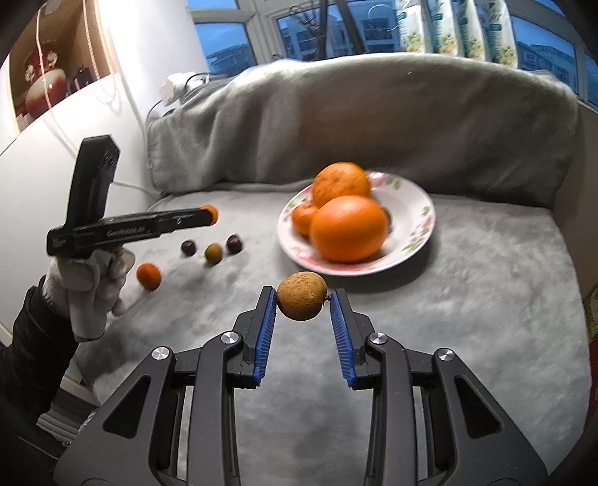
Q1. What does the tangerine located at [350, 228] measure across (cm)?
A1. 7 cm

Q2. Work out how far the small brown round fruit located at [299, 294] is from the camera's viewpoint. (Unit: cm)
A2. 12 cm

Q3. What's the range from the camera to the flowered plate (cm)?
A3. 25 cm

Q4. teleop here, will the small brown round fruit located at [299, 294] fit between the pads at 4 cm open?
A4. yes

